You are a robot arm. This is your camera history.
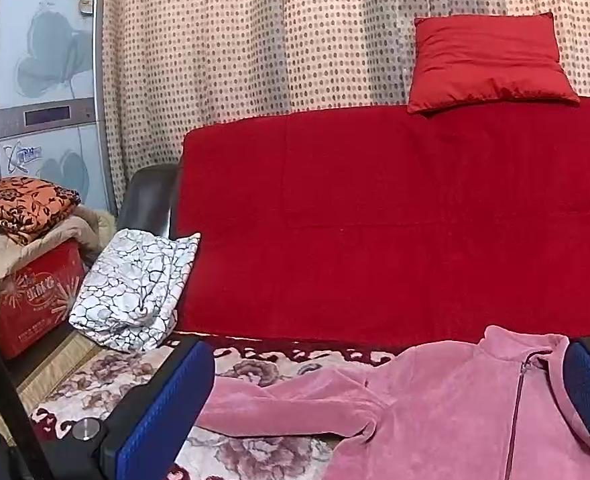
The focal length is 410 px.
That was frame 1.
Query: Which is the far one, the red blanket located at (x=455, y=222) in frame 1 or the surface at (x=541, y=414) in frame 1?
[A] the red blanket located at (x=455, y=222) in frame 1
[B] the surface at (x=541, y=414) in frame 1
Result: A
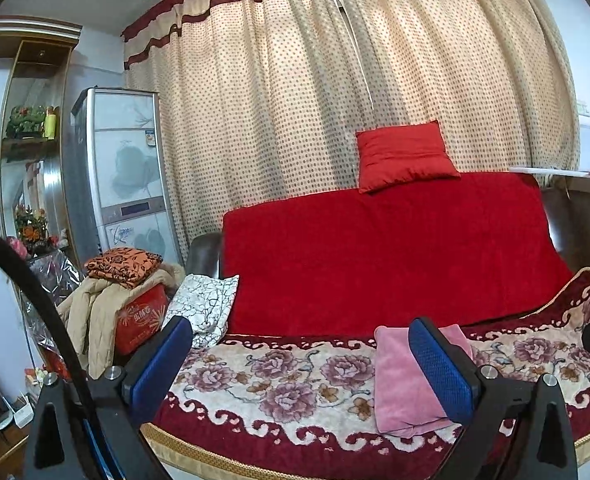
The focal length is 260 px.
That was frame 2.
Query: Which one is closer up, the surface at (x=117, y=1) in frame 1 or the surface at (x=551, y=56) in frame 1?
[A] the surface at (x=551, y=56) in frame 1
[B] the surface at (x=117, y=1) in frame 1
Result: A
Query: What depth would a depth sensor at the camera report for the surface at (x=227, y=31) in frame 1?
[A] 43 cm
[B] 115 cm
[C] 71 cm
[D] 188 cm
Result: B
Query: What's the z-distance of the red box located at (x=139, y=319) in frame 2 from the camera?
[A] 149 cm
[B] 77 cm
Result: B
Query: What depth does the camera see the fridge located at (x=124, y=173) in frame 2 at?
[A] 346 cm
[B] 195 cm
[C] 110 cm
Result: C
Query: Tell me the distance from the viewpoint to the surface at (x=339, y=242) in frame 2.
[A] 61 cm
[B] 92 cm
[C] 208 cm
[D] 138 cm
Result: B
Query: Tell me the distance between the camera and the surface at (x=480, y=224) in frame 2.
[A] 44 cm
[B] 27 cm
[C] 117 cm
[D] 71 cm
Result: D
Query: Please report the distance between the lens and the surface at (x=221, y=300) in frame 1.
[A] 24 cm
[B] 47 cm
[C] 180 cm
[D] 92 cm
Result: D
